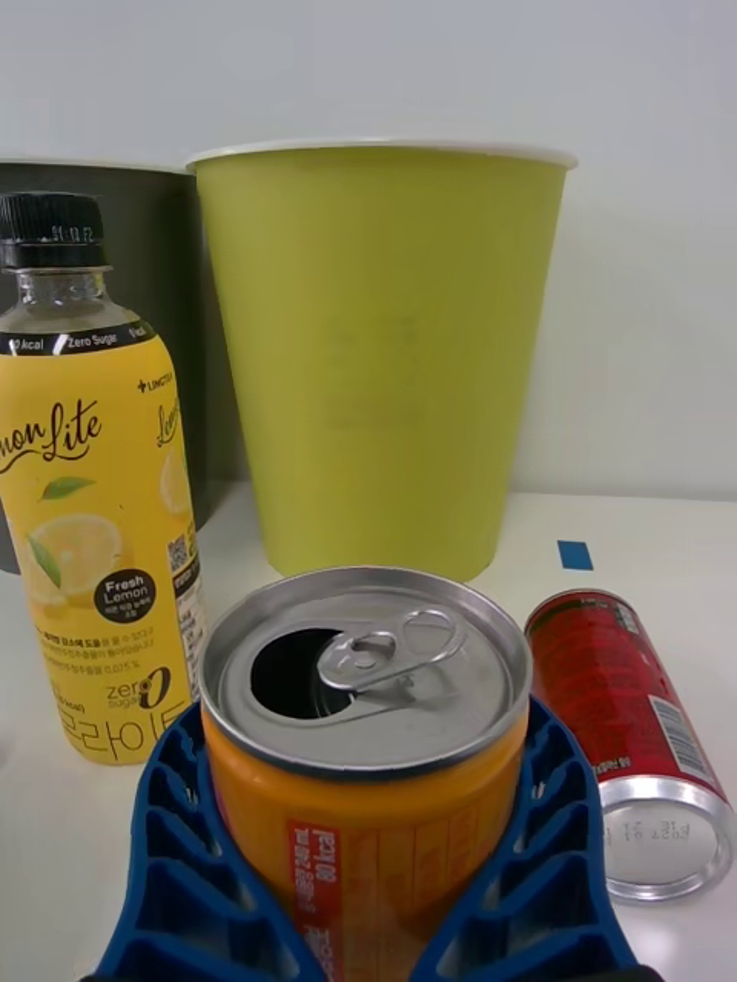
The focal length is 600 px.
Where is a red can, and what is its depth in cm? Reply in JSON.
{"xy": [630, 729], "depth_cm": 18.7}
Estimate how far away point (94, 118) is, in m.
0.406
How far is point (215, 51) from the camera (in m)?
0.383
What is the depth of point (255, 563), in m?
0.387
